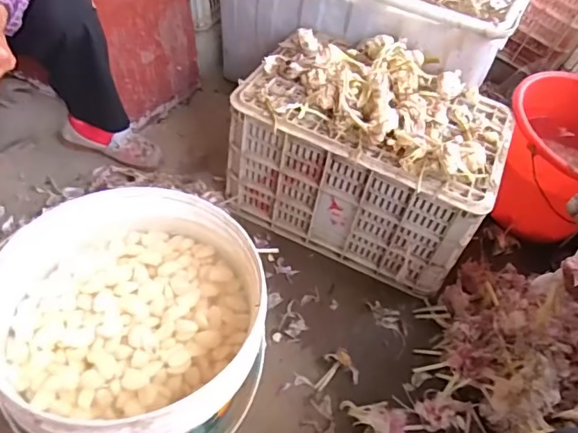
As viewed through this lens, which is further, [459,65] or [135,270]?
[459,65]

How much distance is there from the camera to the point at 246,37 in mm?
1232

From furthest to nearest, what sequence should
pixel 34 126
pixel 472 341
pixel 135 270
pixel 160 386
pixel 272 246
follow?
1. pixel 34 126
2. pixel 272 246
3. pixel 472 341
4. pixel 135 270
5. pixel 160 386

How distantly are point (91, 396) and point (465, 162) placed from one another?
65.3 cm

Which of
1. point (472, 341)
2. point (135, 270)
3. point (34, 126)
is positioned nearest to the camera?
point (135, 270)

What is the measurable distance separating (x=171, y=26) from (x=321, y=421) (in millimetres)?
917

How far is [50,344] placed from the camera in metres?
0.619

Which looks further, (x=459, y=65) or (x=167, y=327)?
(x=459, y=65)

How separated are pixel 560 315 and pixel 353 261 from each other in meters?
0.433

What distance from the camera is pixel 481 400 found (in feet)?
2.912

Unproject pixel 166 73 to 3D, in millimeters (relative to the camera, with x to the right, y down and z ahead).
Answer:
(-290, -345, 1237)

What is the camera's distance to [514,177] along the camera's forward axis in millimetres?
1020

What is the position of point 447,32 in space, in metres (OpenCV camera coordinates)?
(0.315, -0.368, 0.961)

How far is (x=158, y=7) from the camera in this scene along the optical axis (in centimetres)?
113.7

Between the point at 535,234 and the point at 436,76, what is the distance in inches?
16.94

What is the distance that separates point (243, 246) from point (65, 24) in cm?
49.9

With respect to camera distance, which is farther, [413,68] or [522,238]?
[522,238]

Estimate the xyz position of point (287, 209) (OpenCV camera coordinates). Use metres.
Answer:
(-0.001, -0.014, 1.056)

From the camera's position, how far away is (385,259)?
1.022 metres

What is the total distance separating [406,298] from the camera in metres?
1.023

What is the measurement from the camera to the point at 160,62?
1.205 metres

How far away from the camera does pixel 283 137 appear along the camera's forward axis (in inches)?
36.19

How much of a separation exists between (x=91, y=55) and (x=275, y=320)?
0.580 meters
